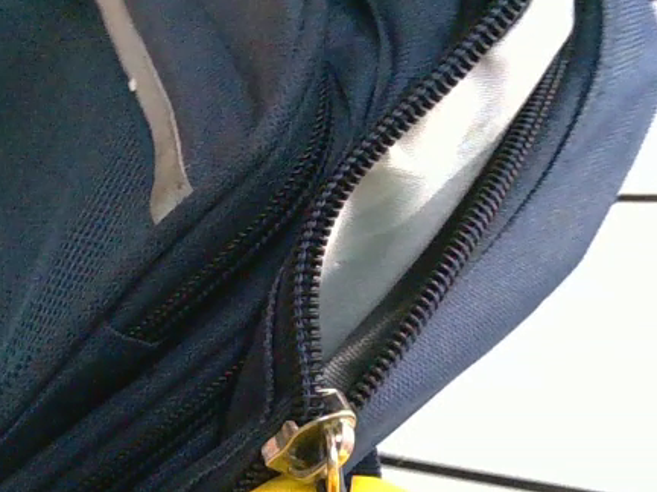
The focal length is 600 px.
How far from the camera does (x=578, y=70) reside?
0.346 ft

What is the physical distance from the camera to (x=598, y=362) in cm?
17.7

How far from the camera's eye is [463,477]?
170 mm

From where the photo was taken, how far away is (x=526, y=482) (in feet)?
0.537

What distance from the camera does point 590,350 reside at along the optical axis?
7.05 inches

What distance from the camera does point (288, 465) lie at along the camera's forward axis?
8.2 centimetres

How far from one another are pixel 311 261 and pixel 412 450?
113 mm

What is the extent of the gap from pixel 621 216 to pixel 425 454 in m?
0.102

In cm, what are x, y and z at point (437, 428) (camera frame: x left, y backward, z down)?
(-3.3, -17.9, 5.6)

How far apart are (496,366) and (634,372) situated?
39 millimetres

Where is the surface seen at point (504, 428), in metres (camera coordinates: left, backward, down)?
(-0.052, -0.174, 0.054)

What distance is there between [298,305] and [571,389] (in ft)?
0.399

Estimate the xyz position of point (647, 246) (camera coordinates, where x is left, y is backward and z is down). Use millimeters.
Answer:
(-101, -192, 0)

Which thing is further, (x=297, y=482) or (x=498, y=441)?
(x=498, y=441)

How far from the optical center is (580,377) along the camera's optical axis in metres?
0.176

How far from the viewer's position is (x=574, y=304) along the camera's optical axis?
0.619ft

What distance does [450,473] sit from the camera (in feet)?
0.561

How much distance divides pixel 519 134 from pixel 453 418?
107 millimetres

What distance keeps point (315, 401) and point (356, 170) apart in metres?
0.033

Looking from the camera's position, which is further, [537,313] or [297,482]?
[537,313]
